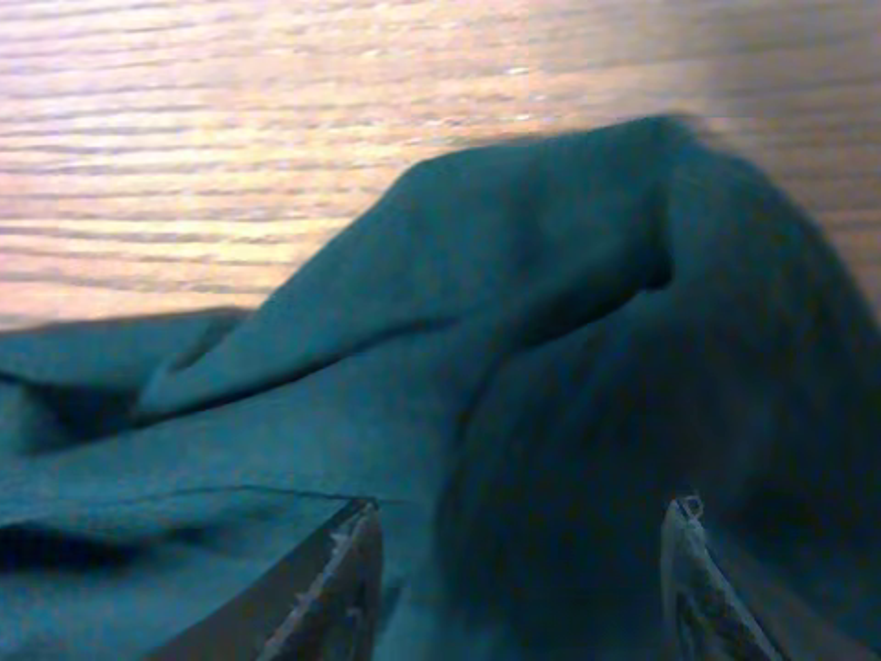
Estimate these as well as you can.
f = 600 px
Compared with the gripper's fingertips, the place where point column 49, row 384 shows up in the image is higher.
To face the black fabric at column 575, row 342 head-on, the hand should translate 0.012 m right and 0.010 m up.
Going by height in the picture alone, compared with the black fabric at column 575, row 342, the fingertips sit lower.
